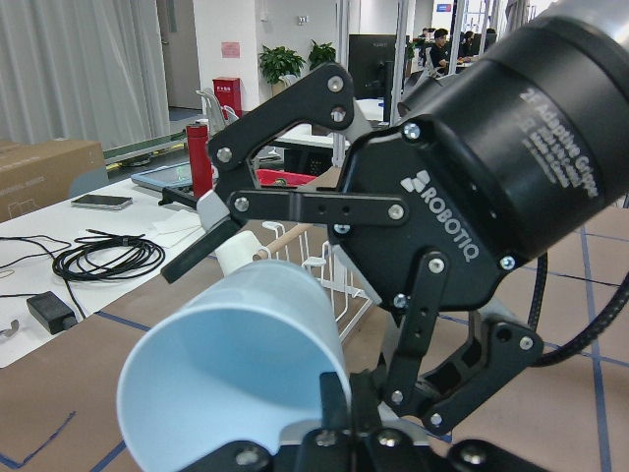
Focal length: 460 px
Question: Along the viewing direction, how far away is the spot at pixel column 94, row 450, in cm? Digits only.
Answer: 49.2

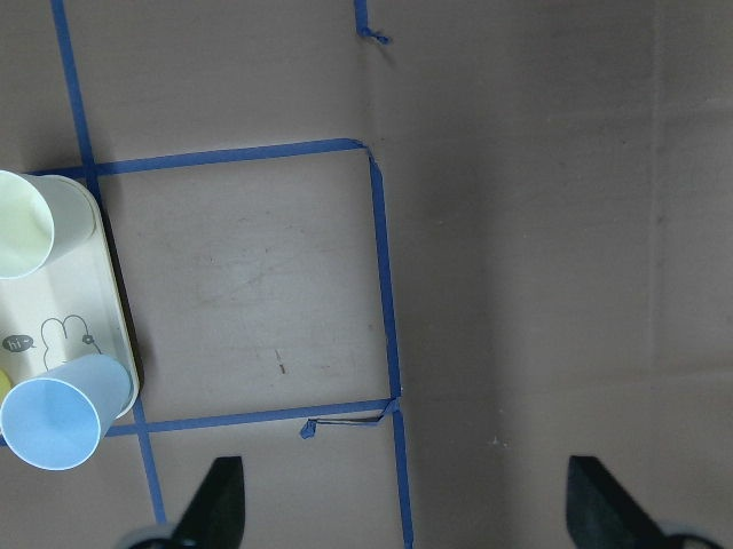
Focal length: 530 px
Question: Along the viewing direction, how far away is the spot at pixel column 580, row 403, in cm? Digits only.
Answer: 50.0

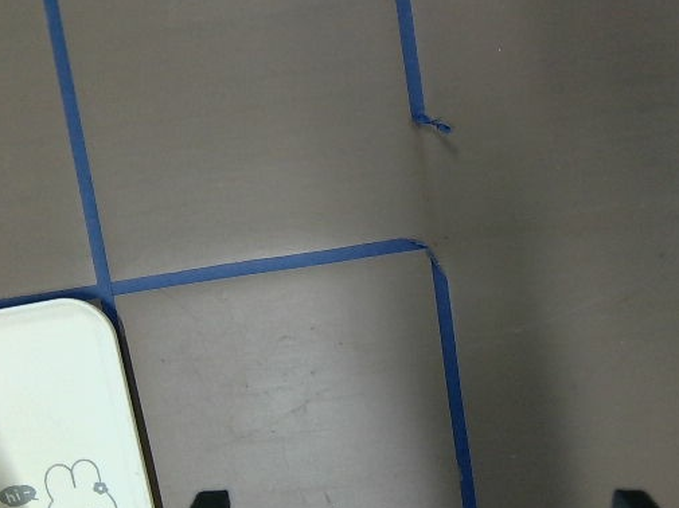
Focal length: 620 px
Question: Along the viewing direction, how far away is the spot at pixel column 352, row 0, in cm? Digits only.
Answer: 43.4

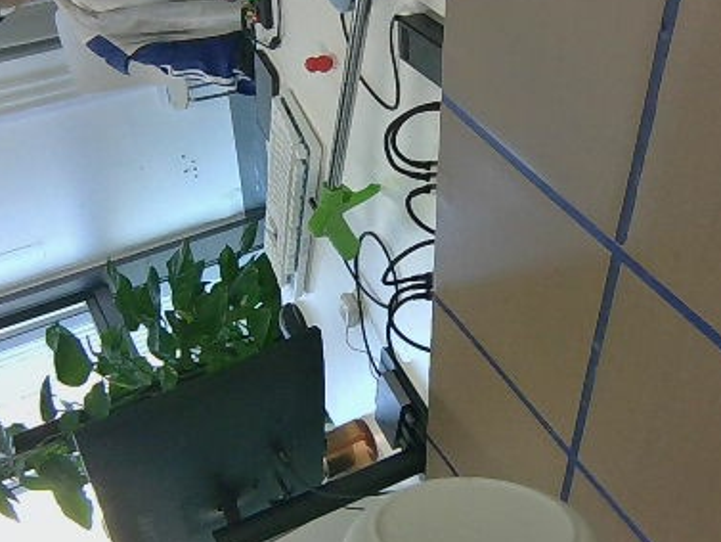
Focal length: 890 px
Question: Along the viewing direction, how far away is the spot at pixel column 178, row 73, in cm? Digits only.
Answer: 167.0

